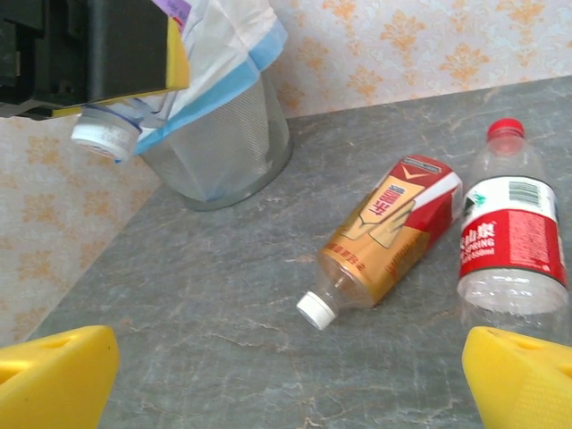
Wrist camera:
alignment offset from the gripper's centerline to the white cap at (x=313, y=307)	1.9 centimeters right, then 12.0 centimeters down.
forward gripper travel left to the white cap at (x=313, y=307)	15.0 centimeters.
